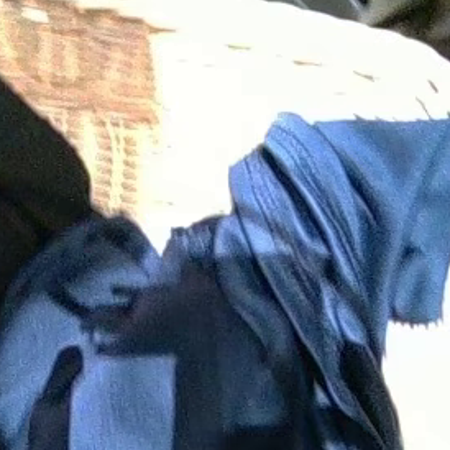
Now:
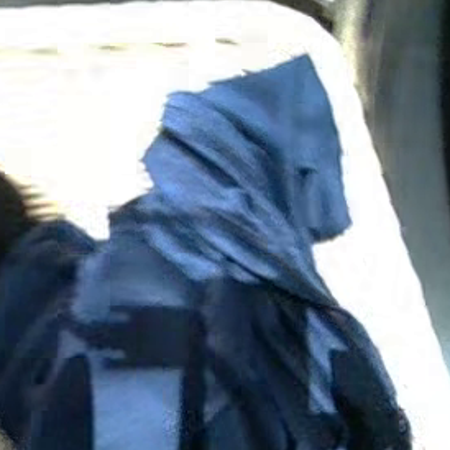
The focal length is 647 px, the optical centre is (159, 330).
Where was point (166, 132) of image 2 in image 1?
[266, 154]
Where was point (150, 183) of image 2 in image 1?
[229, 205]
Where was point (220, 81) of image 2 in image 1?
[347, 120]
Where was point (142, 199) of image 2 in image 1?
[215, 221]
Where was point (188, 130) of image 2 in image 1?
[291, 161]
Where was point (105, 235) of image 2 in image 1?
[166, 247]
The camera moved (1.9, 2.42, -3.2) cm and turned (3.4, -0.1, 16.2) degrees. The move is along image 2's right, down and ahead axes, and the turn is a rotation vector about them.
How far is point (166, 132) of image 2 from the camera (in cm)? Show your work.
In image 1: (266, 154)
Lens distortion: small
Without the rotation = (266, 154) rotated by (-3.4, 0.1, -16.2) degrees = (218, 172)
Shift in x = 218 - 166 = 52 px
Pixels from centre = 218 - 159 = 59 px
Depth = (focal length * move right - pixels from centre * move ahead) / shift = (647 * 1.9 - 59 * (-3.2)) / 52 = (1229.3 - (-188.8)) / 52 = 1418.1 / 52 = 27.3 cm
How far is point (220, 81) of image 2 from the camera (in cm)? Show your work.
In image 1: (347, 120)
Lens distortion: small
Without the rotation = (347, 120) rotated by (-3.4, 0.1, -16.2) degrees = (285, 118)
Shift in x = 285 - 220 = 65 px
Pixels from centre = 285 - 159 = 126 px
Depth = (focal length * move right - pixels from centre * move ahead) / shift = (647 * 1.9 - 126 * (-3.2)) / 65 = (1229.3 - (-403.2)) / 65 = 1632.5 / 65 = 25.1 cm
